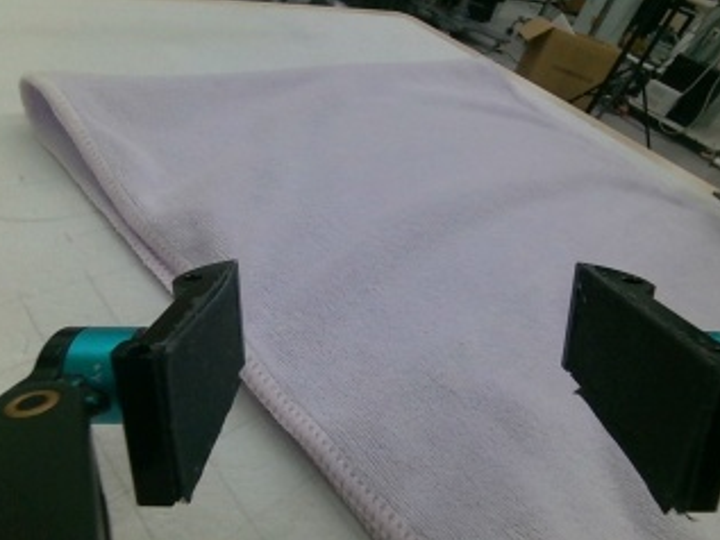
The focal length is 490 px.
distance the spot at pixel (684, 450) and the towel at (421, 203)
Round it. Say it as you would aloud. Twenty centimetres.
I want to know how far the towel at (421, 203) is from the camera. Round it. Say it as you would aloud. Twenty-six centimetres.
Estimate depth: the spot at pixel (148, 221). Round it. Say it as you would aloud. Nineteen centimetres.
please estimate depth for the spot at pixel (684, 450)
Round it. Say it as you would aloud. Seven centimetres.
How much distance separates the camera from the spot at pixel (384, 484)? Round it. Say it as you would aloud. Fourteen centimetres.
